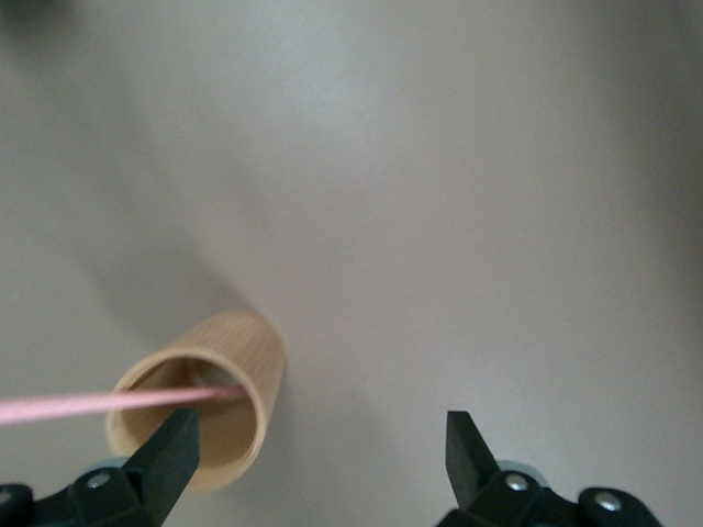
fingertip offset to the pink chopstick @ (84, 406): Left by 9.6 centimetres, up by 0.3 centimetres, forward by 0.4 centimetres
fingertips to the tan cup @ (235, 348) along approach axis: 8.2 centimetres
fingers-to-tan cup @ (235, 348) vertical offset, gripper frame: Up by 0.2 centimetres
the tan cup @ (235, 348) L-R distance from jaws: Left by 5.7 centimetres
